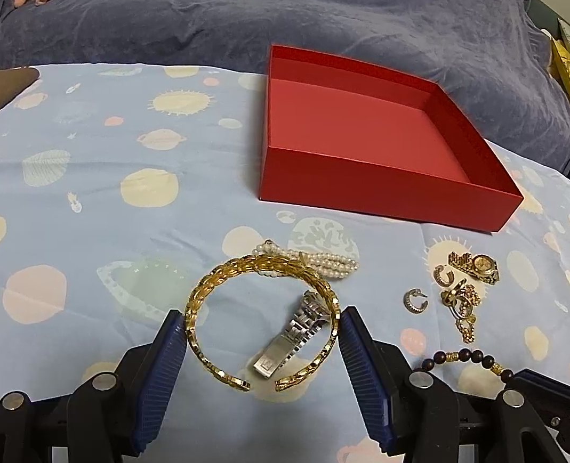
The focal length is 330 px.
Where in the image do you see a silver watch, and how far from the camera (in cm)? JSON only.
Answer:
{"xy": [298, 338], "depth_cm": 17.4}

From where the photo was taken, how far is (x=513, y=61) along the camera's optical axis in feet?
3.081

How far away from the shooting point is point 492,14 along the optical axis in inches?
38.33

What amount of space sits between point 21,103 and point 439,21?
1.278 meters

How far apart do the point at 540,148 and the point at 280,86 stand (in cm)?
100.6

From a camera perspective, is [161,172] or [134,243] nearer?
[134,243]

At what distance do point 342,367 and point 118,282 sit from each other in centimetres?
14.0

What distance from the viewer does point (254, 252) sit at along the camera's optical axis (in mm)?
210

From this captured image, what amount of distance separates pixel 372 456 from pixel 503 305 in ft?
0.565

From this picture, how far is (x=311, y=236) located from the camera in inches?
9.19

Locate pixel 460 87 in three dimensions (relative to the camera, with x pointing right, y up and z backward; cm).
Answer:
(50.2, 40.7, -77.7)

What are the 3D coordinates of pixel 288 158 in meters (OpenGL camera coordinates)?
(0.002, 0.049, -0.219)

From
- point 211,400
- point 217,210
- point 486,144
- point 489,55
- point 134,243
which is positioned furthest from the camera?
point 489,55

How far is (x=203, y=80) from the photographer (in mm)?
365

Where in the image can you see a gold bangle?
[210, 287]

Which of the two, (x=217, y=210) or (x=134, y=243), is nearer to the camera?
(x=134, y=243)

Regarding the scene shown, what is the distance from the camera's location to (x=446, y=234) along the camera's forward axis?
26.7 centimetres

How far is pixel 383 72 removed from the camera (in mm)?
392

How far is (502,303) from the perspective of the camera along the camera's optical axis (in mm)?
231
